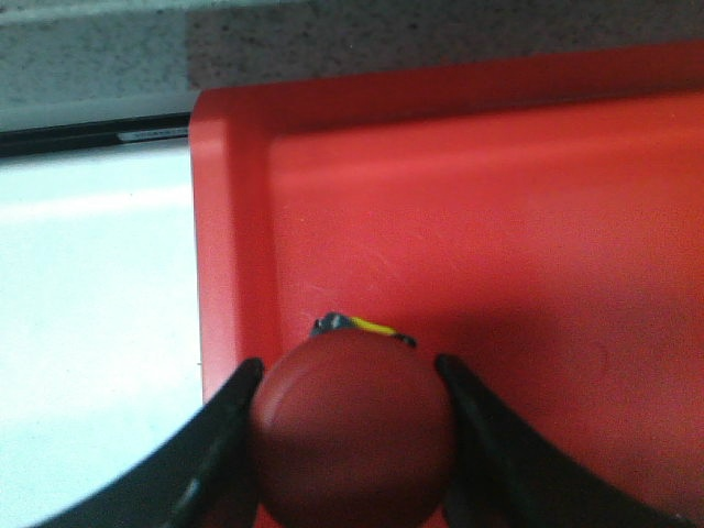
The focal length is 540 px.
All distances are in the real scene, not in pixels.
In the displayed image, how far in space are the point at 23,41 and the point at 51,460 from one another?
0.14m

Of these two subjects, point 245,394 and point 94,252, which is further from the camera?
point 94,252

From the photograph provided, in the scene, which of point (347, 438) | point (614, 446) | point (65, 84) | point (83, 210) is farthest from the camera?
point (83, 210)

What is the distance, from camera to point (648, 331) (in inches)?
8.18

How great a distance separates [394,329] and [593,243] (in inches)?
3.41

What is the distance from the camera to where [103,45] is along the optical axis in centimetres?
14.8

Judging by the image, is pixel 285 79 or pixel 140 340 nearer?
pixel 285 79

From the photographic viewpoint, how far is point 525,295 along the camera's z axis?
0.694ft

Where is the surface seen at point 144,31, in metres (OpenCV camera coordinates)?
(-0.054, -0.058, 0.145)

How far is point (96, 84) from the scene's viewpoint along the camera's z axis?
16.4 cm

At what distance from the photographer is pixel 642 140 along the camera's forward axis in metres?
0.23

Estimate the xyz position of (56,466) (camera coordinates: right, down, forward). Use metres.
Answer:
(-0.106, 0.078, 0.198)

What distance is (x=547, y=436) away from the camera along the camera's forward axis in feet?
0.65

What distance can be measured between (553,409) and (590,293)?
4.7 cm

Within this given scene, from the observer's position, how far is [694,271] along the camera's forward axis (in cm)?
21.3

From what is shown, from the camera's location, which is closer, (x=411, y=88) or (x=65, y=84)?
(x=65, y=84)

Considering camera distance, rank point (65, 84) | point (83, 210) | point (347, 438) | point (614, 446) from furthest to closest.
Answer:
point (83, 210), point (614, 446), point (65, 84), point (347, 438)

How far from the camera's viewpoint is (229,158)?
0.20 meters

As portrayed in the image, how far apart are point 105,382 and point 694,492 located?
21.8 centimetres

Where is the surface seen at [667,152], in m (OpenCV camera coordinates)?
(0.131, -0.041, 0.225)

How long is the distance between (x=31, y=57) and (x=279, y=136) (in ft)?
0.30

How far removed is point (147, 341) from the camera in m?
0.21

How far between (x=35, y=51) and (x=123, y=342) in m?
0.11
